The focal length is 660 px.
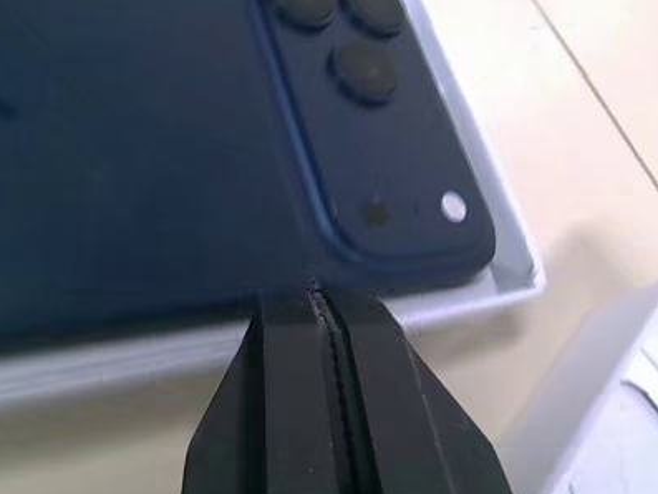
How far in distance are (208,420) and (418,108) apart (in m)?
0.109

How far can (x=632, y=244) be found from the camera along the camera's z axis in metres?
0.223

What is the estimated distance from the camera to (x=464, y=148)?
0.563 ft

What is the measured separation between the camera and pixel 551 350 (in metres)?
0.183

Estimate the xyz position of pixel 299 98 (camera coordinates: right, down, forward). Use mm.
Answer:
(-6, -31, 138)

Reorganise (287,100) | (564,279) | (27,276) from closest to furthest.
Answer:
(27,276) < (287,100) < (564,279)

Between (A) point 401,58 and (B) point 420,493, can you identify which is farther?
(A) point 401,58

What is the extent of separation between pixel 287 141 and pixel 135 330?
0.174ft

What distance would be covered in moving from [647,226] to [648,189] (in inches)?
0.67

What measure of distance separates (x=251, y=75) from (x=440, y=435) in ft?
0.301

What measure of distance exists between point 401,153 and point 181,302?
0.222 ft

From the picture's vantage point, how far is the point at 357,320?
0.262ft

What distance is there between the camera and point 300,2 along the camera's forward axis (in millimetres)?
149

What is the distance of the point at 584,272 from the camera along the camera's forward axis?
0.667 ft

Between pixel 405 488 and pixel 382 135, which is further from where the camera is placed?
pixel 382 135

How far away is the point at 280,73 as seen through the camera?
14.1 centimetres

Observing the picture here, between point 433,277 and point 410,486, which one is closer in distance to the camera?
point 410,486

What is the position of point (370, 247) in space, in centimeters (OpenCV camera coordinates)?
(0.8, 0.0, 13.0)

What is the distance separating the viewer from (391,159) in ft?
0.478

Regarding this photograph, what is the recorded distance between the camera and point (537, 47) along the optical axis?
0.249 meters

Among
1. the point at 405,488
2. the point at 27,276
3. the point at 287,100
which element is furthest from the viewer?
the point at 287,100

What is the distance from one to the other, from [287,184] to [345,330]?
0.183 feet

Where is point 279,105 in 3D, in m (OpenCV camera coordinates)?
(-0.011, -0.030, 0.137)
